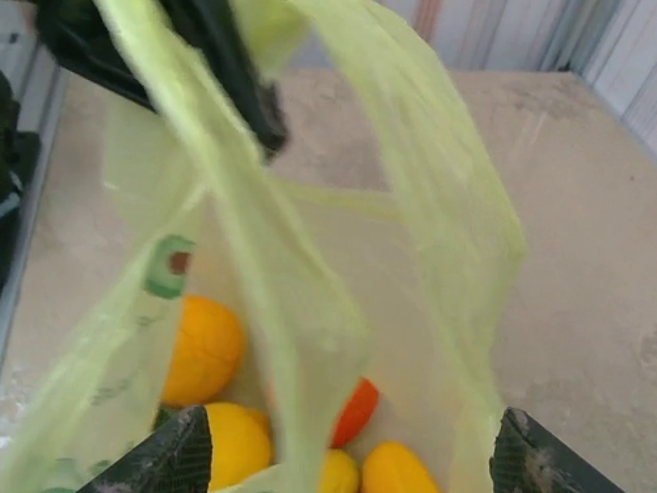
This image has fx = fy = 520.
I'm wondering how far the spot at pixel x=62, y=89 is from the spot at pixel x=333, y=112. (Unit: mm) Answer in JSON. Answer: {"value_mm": 317}
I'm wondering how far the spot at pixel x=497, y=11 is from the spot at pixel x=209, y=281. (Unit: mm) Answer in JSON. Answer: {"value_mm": 617}
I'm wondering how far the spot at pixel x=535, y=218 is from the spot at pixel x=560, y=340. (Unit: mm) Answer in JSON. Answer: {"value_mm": 156}
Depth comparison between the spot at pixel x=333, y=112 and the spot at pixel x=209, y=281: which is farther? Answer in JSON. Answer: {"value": "spot at pixel x=333, y=112"}
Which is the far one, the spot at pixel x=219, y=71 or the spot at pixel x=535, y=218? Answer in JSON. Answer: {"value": "spot at pixel x=535, y=218"}
